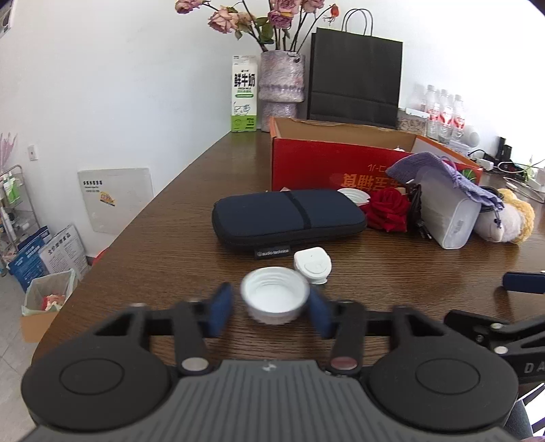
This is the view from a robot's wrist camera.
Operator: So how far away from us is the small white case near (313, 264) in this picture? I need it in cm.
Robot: around 18.6 cm
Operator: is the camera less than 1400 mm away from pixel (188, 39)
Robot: yep
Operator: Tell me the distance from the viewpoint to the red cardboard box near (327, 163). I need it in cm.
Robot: around 29.1 cm
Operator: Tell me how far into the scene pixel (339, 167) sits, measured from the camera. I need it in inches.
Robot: around 11.5 in
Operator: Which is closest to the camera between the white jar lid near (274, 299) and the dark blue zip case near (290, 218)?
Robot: the white jar lid
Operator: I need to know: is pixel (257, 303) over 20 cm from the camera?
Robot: nope
